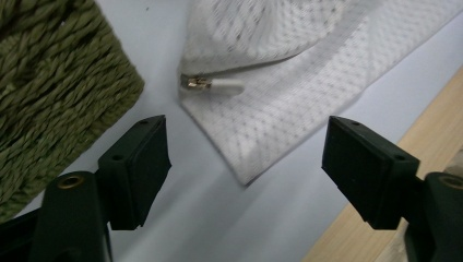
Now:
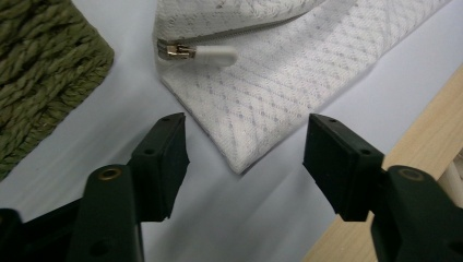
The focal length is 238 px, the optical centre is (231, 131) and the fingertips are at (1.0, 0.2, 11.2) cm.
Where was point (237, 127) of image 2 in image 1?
[243, 145]
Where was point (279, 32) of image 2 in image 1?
[279, 66]
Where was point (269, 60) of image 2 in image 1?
[271, 90]
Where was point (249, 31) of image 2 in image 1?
[255, 67]
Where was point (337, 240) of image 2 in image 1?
[336, 244]
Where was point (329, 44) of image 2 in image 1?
[321, 76]
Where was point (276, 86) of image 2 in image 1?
[277, 111]
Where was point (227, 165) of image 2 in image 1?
[235, 177]
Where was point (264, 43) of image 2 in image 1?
[267, 75]
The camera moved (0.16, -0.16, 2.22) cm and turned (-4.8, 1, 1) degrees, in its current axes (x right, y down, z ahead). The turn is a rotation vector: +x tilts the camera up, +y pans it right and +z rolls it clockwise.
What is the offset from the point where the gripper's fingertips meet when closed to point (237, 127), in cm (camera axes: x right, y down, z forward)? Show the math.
Same point in image 1: (243, 145)
Lens distortion: small
Without the rotation = (243, 145) rotated by (4.8, -1, -1) degrees = (239, 125)
Shift in x = 239 - 237 = 2 px, too small to triangulate
Estimated depth ≈ 11.7 cm
Right of the camera = (x - centre x) · depth / focal length = (237 - 231) · 11.7 / 238 = 0.3 cm
Down from the camera = (y - centre y) · depth / focal length = (127 - 131) · 11.7 / 238 = -0.2 cm
Offset = (right, down, depth) - fingertips = (0.3, -0.2, 11.7) - (1.0, 0.2, 11.2) = (-0.7, -0.4, 0.5) cm
Would closing now pinch that exact spot? maybe
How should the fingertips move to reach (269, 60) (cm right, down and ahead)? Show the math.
Same point in image 1: (271, 90)
Lens distortion: small
Without the rotation = (271, 90) rotated by (4.8, -1, -1) degrees = (267, 69)
Shift in y = 69 - 60 = 9 px, too small to triangulate
Estimated depth ≈ 12.4 cm
Right of the camera = (x - centre x) · depth / focal length = (269 - 231) · 12.4 / 238 = 2.0 cm
Down from the camera = (y - centre y) · depth / focal length = (60 - 131) · 12.4 / 238 = -3.7 cm
Offset = (right, down, depth) - fingertips = (2.0, -3.7, 12.4) - (1.0, 0.2, 11.2) = (1.0, -3.9, 1.2) cm
Would closing now pinch that exact spot? no
